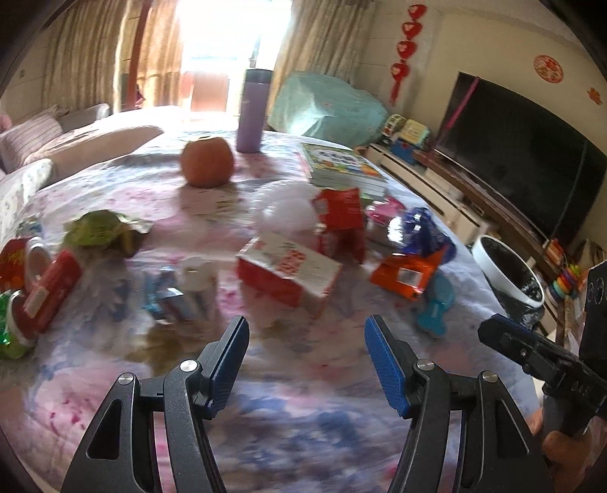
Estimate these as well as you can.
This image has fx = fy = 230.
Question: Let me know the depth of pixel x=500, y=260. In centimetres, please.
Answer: about 45.2 cm

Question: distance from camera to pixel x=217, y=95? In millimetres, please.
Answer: about 2565 mm

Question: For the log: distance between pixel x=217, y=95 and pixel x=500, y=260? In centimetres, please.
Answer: about 350.3 cm

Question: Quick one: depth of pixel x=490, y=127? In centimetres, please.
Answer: about 99.3 cm

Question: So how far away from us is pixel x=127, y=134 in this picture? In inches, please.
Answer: about 38.8 in

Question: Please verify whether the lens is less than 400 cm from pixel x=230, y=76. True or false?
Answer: true

